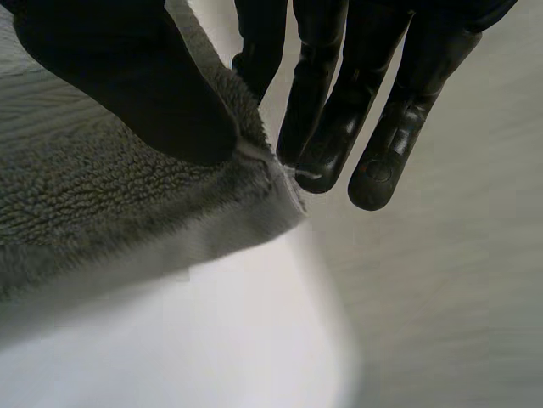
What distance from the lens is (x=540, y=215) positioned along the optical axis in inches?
18.72

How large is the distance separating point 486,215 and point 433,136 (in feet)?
0.480

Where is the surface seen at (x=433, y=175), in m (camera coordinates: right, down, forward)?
(0.265, -0.041, 0.534)

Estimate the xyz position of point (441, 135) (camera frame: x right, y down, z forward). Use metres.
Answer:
(0.269, -0.102, 0.517)

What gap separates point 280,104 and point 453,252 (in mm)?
397

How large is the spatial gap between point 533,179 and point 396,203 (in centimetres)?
19.0

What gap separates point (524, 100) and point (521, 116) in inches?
0.81

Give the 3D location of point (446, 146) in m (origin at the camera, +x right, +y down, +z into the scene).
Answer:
(0.277, -0.085, 0.517)

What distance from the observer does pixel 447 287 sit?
1.841ft

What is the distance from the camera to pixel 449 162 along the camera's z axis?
0.520m

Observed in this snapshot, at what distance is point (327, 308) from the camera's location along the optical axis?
0.615 metres

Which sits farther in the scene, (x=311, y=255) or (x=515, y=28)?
(x=311, y=255)

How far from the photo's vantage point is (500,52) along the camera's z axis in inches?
18.15

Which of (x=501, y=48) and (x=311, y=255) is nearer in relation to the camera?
(x=501, y=48)

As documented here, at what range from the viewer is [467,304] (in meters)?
0.551

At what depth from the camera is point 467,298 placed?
54.9 centimetres

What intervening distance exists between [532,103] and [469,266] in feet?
0.843

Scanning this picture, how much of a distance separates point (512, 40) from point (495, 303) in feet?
1.285

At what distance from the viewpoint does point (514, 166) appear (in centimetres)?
47.9

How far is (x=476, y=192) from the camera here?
511 millimetres
